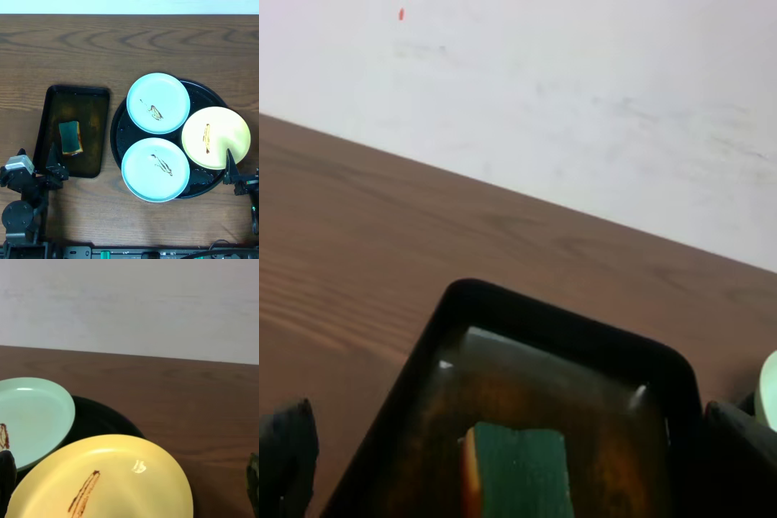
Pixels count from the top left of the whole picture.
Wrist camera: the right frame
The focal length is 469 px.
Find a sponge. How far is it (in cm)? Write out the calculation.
Pixel: (520, 468)
Endpoints: (462, 470), (565, 470)
Span in the image = 565 - 462 = 103 px
Physical span: about 5.4 cm
Depth = focal length * physical span / span in the image = 469 * 5.4 / 103 = 24.6 cm
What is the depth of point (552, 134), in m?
0.55
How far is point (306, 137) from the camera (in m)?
0.57
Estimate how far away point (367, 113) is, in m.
0.56
